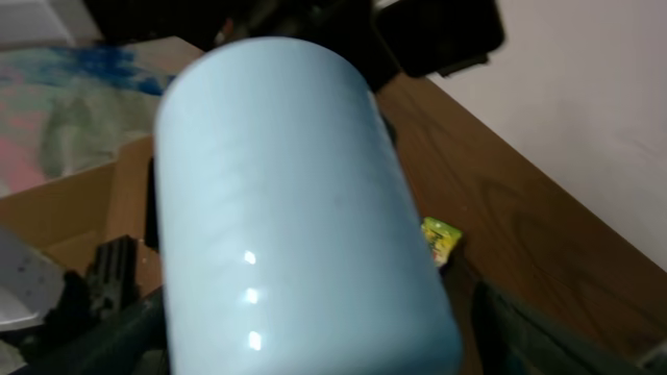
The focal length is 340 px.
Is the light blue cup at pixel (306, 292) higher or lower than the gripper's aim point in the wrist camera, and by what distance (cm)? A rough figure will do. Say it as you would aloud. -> Up by three centimetres
